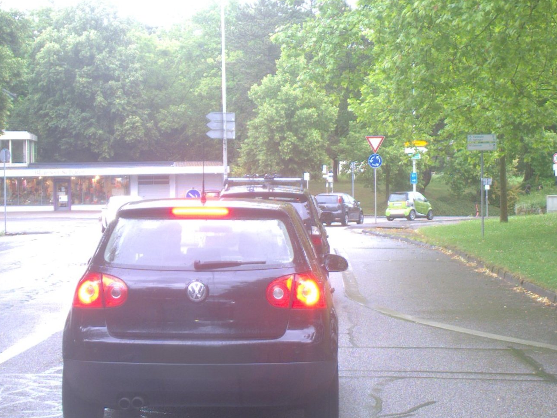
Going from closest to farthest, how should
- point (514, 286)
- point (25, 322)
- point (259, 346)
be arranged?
1. point (259, 346)
2. point (25, 322)
3. point (514, 286)

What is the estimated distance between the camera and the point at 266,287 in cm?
856

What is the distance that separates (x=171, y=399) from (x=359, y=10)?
30231 millimetres

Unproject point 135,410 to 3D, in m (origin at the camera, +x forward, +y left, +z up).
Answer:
(8.49, 0.83, -1.15)

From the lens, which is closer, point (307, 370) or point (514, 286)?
point (307, 370)

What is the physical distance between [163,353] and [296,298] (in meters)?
0.84

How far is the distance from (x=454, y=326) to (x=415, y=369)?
4348 mm

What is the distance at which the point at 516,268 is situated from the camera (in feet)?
91.8

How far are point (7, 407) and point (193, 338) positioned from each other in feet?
7.91

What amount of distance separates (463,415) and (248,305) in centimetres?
230

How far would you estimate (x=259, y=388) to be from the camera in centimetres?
848

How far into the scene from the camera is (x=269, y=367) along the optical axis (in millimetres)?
8516

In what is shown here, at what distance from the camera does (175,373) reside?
8510 millimetres

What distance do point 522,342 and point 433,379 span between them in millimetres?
3504

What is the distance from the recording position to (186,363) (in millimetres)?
8514

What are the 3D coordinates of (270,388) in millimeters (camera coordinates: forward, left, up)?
(8455, 47, -1020)

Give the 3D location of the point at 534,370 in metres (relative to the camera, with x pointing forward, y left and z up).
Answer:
(12.97, -2.26, -1.41)

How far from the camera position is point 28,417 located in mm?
10016

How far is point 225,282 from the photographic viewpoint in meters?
8.63

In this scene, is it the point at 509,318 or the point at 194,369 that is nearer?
the point at 194,369

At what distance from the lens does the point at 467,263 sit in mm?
32595

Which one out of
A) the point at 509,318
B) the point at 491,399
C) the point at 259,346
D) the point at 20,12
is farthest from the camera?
the point at 20,12

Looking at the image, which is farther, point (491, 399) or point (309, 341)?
point (491, 399)
